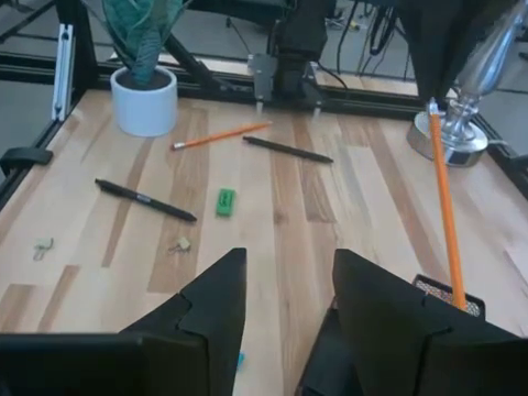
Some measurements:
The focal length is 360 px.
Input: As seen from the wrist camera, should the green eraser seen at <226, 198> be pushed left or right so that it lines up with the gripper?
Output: Right.
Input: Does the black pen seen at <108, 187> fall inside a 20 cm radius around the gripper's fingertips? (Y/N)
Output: N.
